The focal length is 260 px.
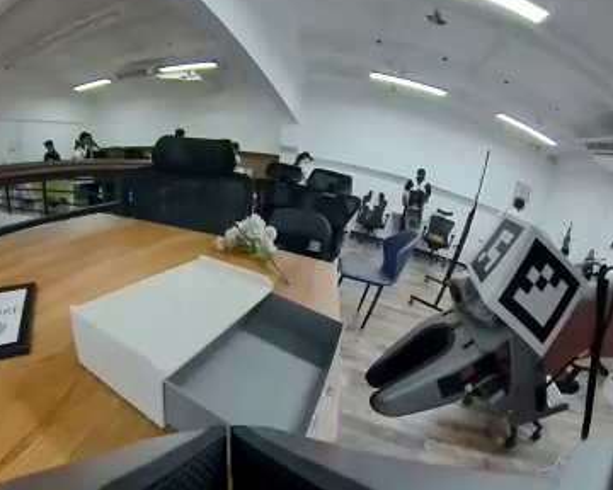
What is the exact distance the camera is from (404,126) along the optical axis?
16.075 feet

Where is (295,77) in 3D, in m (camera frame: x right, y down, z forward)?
(-0.052, -2.735, 4.046)

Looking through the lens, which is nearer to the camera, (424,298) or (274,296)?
(274,296)

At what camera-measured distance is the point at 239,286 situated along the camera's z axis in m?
0.36

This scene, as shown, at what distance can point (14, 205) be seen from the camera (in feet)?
8.86

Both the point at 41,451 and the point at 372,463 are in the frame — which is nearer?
the point at 372,463

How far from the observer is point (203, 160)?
1010 mm

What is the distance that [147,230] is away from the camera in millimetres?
778

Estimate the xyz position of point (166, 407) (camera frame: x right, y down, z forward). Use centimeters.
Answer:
(-11.7, 14.1, 16.9)

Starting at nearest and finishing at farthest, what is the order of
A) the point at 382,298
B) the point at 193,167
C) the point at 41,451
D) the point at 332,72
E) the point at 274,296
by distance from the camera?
the point at 41,451 → the point at 274,296 → the point at 193,167 → the point at 382,298 → the point at 332,72

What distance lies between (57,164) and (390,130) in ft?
17.19

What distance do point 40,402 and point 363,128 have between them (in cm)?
553.4

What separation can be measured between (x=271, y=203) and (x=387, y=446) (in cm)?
207.9

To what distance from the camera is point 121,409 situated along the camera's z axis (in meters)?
0.17

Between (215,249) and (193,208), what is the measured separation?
36.7cm

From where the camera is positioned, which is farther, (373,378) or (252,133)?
(252,133)

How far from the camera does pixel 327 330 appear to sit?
0.37 metres

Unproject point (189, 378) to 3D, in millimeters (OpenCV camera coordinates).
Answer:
(-122, 145, 232)

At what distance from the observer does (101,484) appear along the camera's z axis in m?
0.03

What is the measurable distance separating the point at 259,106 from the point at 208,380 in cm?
543.1

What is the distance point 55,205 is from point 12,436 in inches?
174.19

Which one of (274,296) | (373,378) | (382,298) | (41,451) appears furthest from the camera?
(382,298)

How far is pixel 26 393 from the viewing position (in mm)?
130
